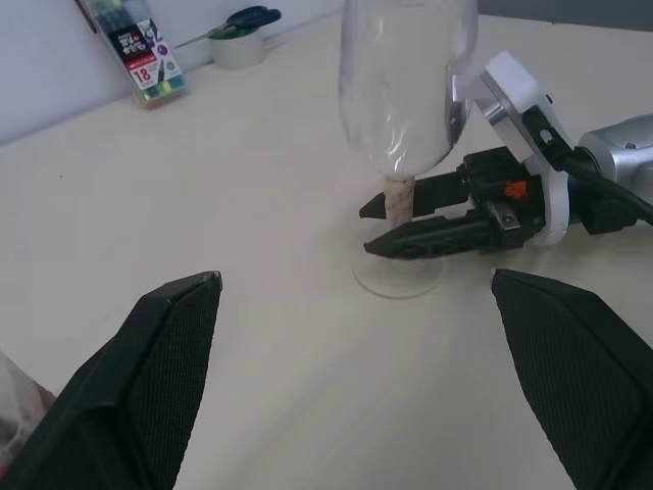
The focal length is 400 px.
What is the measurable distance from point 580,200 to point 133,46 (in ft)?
1.920

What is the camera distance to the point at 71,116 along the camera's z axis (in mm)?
609

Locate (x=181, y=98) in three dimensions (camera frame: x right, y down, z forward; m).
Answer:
(-0.221, -0.223, 0.602)

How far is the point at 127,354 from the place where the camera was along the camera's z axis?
6.3 centimetres

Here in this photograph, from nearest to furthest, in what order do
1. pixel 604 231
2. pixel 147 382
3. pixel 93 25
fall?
pixel 147 382 < pixel 604 231 < pixel 93 25

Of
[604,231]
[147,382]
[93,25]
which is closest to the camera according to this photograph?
[147,382]

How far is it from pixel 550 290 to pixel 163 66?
634 mm

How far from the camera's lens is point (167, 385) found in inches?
2.70

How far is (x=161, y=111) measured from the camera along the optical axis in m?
0.575

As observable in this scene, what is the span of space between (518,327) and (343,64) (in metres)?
0.154

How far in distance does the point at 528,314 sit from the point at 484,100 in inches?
6.17

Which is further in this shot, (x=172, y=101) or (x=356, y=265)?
(x=172, y=101)

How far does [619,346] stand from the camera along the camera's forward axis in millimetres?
63

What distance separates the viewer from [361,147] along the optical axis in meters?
0.214

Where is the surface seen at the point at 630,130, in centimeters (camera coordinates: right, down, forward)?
(18.0, -7.0, 23.8)

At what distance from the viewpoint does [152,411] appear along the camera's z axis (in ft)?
0.208

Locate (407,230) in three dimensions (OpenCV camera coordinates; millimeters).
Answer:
(51, -10, 257)

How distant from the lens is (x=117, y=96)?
0.638 m

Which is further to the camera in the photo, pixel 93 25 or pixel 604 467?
pixel 93 25

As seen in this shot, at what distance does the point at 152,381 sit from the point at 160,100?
2.081ft

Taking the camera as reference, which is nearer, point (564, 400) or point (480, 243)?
point (564, 400)

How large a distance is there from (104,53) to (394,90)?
1.951ft

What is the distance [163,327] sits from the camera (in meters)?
0.069
